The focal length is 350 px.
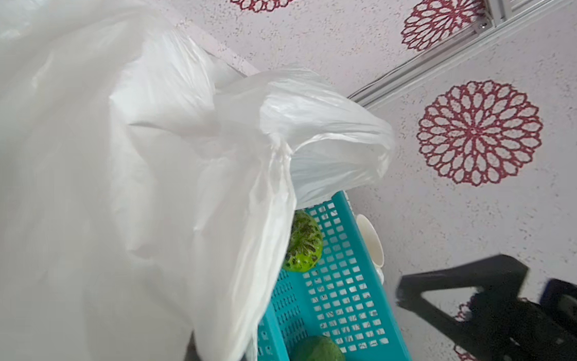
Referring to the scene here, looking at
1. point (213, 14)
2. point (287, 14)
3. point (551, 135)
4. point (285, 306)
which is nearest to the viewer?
point (285, 306)

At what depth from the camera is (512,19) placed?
76.5 cm

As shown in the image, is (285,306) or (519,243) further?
(519,243)

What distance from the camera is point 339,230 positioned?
21.41 inches

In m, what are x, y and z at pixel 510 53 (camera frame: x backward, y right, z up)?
(-0.789, 0.442, 0.247)

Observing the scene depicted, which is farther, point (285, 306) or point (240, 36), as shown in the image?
point (240, 36)

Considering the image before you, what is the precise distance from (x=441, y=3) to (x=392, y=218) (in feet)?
1.432

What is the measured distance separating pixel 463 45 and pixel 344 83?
0.252 meters

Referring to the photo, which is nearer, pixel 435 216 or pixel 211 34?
pixel 211 34

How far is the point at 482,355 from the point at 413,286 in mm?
63

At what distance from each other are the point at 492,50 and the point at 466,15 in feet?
0.303

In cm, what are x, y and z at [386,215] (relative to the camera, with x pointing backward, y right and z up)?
(-87.7, 21.6, -7.3)

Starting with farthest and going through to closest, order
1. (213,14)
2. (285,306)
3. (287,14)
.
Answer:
1. (287,14)
2. (213,14)
3. (285,306)

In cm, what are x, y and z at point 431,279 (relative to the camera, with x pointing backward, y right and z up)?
(-24.7, 8.6, -5.7)

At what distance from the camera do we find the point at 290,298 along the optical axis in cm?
52.3

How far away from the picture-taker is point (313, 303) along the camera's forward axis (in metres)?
0.554

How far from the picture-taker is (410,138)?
87.3 centimetres

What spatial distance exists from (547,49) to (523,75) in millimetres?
56

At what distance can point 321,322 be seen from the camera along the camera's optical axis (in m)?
0.551

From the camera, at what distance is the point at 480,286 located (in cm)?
25.2

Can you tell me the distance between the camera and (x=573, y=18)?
74.6cm

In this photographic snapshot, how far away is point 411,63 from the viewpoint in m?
0.866

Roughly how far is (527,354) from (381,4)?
59.0 centimetres
